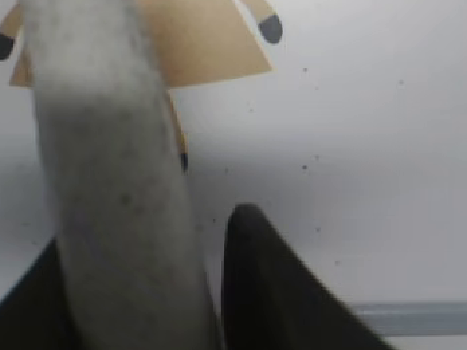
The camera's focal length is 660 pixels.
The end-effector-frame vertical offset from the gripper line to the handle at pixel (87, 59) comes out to 4.8 cm up.
